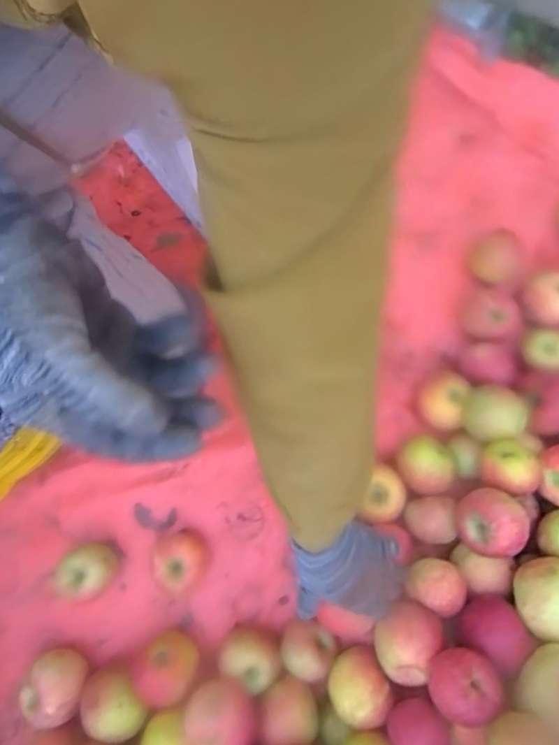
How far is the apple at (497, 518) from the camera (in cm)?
52.8
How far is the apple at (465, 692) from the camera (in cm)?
45.1
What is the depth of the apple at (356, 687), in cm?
51.0
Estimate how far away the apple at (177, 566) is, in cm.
58.1
